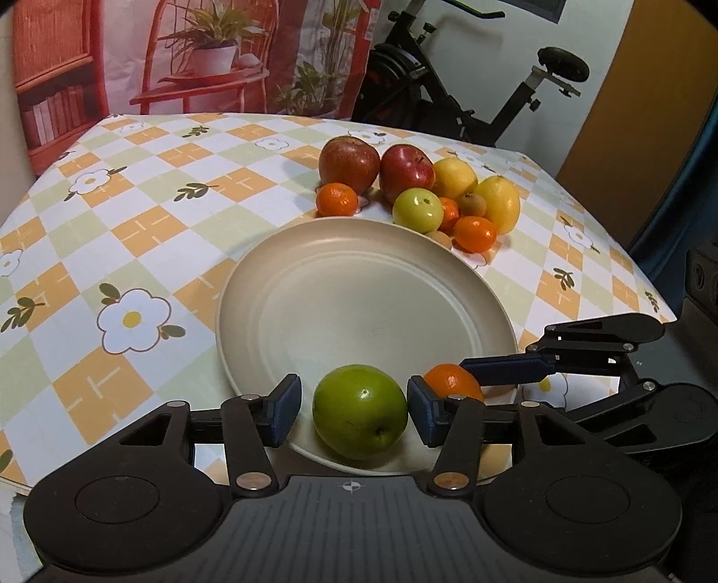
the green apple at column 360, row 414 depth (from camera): 13.2 centimeters.
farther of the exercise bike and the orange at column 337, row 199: The exercise bike.
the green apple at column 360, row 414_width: 4.3 centimeters.
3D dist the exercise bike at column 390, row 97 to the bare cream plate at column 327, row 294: 131.3 centimeters.
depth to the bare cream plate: 23.0 centimeters.
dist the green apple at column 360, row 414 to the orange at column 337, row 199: 20.1 centimeters.
